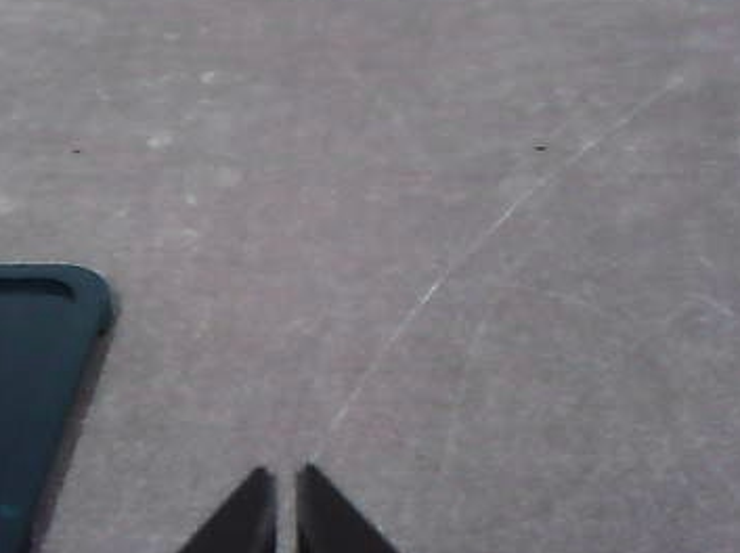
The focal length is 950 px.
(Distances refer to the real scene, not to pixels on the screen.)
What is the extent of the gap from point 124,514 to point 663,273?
0.228 m

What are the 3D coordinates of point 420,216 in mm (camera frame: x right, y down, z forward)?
(22, -26, 415)

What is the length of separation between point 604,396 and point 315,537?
237 mm

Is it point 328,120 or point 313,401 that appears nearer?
point 313,401

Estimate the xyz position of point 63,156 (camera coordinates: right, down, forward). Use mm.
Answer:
(-151, -59, 455)

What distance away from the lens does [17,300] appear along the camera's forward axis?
1.140 feet

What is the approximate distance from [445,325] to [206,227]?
0.118 m

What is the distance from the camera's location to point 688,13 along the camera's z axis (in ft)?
2.100

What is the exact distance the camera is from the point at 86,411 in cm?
30.6

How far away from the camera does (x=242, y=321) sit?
0.348 m

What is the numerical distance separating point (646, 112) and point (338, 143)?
0.165 m

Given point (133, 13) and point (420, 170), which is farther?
point (133, 13)

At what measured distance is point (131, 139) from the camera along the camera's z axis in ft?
1.550

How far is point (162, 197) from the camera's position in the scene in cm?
42.4

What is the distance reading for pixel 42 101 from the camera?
508 millimetres

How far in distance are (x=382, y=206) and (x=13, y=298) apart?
0.537ft

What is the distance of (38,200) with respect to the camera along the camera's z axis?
41.9cm

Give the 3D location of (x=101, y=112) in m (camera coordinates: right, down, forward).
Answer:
(-0.144, -0.089, 0.499)

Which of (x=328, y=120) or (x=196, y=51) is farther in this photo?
(x=196, y=51)

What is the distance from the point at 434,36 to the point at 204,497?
400 mm

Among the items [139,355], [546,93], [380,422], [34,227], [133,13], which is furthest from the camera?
[133,13]

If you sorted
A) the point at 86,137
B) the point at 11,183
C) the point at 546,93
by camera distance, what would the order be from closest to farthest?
1. the point at 11,183
2. the point at 86,137
3. the point at 546,93

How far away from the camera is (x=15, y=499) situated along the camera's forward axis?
26.4 centimetres
